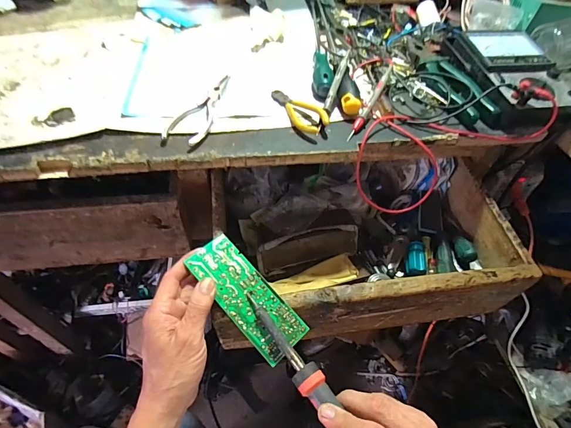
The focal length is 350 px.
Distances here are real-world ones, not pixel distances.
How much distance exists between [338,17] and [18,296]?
2.853ft

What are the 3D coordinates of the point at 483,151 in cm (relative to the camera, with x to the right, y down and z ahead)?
(29.5, -9.3, 52.0)

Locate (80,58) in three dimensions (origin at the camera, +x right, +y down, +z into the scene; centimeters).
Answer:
(-30.0, -22.8, 51.0)

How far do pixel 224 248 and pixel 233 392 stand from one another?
2.484 feet

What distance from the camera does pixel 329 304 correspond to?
39.6cm

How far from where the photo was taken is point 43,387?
91.9 centimetres

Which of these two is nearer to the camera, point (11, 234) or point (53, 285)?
point (11, 234)

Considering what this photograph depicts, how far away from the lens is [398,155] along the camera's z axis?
0.513m

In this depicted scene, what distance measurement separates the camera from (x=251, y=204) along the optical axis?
540 millimetres

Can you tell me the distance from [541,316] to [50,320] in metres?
1.097

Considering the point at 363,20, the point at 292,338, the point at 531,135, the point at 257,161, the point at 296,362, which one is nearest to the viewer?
the point at 296,362

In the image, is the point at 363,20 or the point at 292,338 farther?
the point at 363,20

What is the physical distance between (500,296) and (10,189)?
685mm

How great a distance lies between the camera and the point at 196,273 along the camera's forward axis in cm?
36.8

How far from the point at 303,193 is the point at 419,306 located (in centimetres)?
24.5

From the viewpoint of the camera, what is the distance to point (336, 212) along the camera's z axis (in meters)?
0.553

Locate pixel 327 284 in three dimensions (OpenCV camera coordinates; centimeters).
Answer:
(5.8, 9.7, 48.4)

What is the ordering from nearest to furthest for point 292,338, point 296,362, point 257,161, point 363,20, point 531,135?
point 296,362 < point 292,338 < point 257,161 < point 531,135 < point 363,20

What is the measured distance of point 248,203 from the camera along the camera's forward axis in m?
0.540

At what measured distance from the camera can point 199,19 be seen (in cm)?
59.4

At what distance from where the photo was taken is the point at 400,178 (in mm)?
620

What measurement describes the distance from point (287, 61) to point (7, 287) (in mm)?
713

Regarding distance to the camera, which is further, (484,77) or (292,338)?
(484,77)
